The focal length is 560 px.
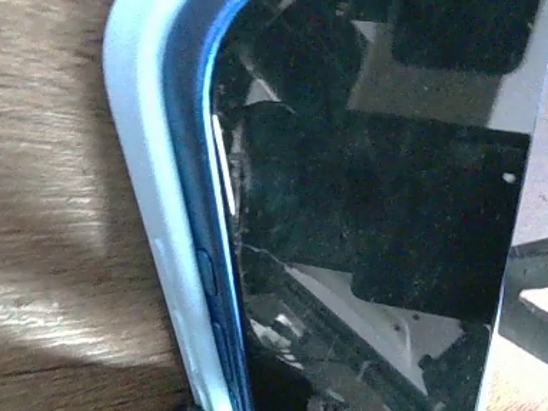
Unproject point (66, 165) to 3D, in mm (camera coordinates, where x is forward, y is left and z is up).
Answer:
(66, 25, 5)

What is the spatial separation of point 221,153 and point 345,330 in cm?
4.2

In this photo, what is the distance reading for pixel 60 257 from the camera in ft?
0.226

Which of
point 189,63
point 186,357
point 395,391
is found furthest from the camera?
point 395,391

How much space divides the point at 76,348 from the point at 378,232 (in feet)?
0.158

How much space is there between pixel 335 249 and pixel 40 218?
41 millimetres

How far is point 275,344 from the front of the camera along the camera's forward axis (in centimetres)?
8.2

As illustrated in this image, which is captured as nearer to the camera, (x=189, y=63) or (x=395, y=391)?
(x=189, y=63)

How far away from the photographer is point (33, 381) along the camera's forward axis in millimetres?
71

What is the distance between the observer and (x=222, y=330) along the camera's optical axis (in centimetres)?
7.7

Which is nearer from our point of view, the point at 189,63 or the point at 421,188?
the point at 189,63

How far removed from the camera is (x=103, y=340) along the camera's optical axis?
77 millimetres

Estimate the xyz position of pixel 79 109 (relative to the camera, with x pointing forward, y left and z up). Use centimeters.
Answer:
(6.6, 2.3, 1.1)

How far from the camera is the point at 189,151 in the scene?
6.5 centimetres

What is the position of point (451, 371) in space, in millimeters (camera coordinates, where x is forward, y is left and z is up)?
(124, -39, -37)

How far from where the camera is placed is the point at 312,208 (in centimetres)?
7.7

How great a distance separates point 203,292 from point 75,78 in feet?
0.105

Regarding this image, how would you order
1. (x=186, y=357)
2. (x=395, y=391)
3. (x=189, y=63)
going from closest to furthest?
(x=189, y=63)
(x=186, y=357)
(x=395, y=391)

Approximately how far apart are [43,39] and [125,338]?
4.2 cm

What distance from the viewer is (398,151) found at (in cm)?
8.4

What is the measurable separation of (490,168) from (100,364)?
0.073 m

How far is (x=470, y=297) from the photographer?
0.117 meters
